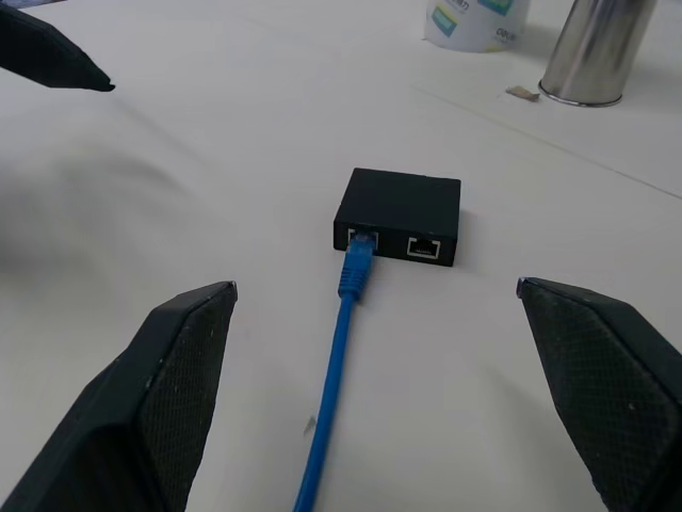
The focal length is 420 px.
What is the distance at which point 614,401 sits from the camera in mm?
67

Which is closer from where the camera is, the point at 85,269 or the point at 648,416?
the point at 648,416

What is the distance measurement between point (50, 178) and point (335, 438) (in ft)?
0.769

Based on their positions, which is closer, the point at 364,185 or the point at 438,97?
the point at 364,185

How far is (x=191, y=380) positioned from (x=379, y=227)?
134mm

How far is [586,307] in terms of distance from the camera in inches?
2.98

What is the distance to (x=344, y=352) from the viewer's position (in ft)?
0.540

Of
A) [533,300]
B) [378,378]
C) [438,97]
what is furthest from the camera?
[438,97]

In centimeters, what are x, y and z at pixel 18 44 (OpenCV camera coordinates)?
(-15.1, -10.1, 19.8)

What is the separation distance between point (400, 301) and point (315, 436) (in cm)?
7.2

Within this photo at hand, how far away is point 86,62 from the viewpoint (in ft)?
0.664

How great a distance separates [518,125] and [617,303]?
0.868ft

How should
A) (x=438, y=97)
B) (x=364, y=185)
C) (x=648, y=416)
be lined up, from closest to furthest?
(x=648, y=416) → (x=364, y=185) → (x=438, y=97)

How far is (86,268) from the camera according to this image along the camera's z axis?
0.664ft

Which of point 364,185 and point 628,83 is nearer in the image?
point 364,185

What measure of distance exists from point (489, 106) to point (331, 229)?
0.191m

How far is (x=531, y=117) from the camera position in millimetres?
314

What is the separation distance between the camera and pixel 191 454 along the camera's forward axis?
73 mm

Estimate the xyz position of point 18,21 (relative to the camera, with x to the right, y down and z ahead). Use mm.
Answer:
(-147, -108, 192)

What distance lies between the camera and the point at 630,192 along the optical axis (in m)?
0.244

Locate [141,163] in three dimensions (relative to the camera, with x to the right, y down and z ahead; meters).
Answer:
(-0.124, -0.058, 0.266)

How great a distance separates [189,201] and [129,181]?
0.045 metres

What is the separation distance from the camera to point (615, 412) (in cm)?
6.7
